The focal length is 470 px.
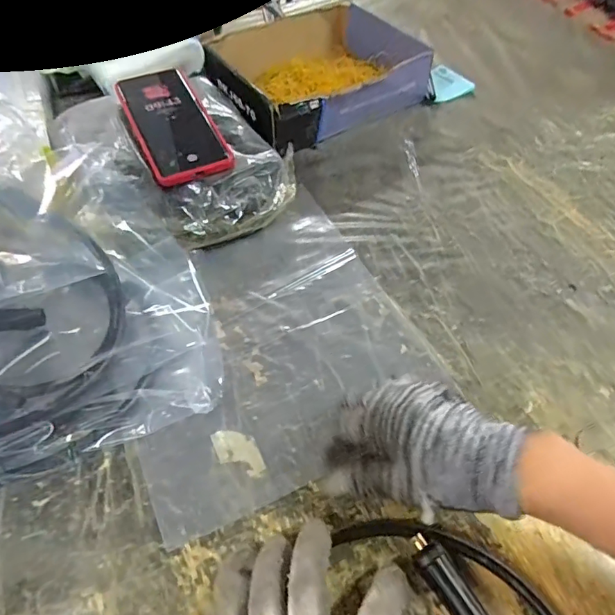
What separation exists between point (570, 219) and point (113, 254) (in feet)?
1.568

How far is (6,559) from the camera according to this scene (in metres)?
0.317

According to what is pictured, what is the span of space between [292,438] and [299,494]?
4.2 centimetres

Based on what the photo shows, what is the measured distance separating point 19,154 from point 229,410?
30.1 cm

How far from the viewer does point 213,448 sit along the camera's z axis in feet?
1.191

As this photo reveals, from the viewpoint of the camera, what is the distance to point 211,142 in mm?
478

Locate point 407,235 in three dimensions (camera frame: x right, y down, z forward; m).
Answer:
(0.106, -0.077, 0.503)

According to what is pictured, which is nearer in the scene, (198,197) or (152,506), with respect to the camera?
(152,506)

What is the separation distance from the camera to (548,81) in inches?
27.66

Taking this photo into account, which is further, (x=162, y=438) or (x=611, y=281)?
(x=611, y=281)

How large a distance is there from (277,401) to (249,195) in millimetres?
212

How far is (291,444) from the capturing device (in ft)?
1.199

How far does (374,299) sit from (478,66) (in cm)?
49.8

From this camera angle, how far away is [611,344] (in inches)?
16.82

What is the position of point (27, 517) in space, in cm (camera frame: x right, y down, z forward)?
(-19.6, 14.7, 33.2)

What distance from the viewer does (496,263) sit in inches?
18.92

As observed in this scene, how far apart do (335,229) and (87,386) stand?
28.2 centimetres

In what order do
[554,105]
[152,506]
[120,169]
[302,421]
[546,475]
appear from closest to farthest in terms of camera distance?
[546,475] → [152,506] → [302,421] → [120,169] → [554,105]

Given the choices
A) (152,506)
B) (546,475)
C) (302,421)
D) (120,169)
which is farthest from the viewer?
(120,169)

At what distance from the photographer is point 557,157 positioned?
59.4 cm

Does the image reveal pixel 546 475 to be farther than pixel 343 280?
No

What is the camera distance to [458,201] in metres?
0.535

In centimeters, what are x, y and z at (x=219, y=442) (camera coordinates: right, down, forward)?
(-6.8, 10.4, 36.6)
